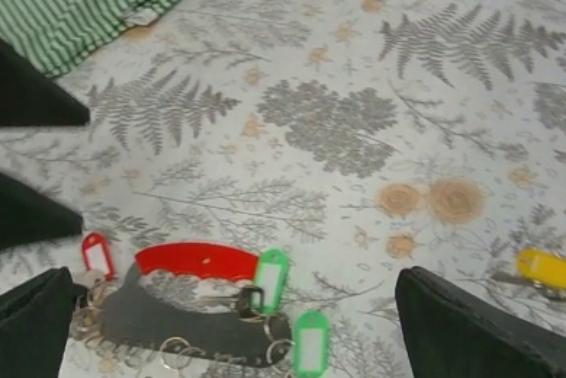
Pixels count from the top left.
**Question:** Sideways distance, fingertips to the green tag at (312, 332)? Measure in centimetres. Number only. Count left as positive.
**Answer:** -5.1

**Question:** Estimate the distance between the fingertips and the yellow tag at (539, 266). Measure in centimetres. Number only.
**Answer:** 31.7

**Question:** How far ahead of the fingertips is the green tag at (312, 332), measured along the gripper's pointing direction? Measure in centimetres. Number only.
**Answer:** 10.5

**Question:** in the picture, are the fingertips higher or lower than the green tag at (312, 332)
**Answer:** higher

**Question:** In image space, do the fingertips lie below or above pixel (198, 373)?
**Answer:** above

